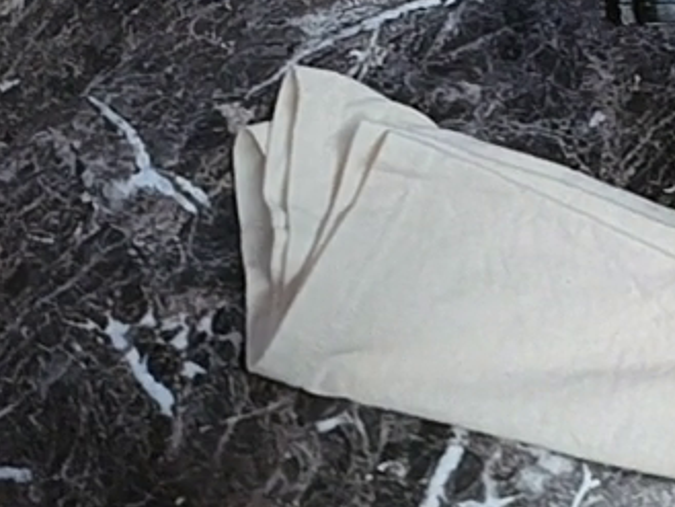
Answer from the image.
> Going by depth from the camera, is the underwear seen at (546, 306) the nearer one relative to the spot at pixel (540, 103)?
Yes.
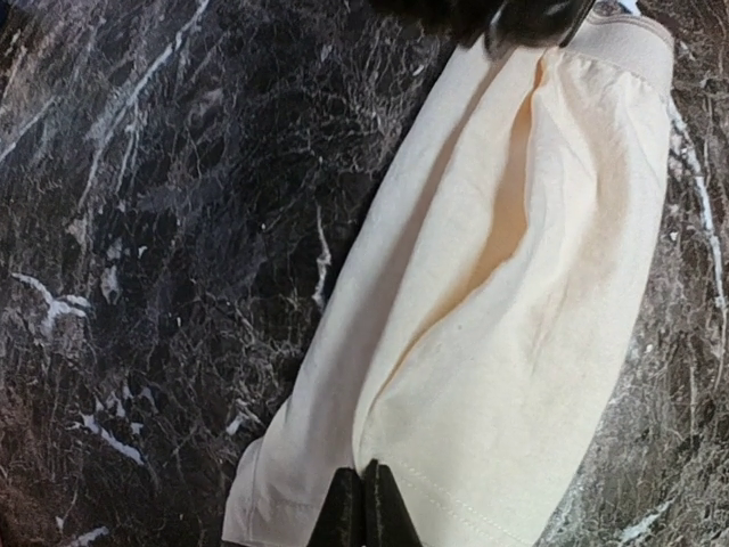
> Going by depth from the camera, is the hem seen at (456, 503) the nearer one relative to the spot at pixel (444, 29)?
Yes.
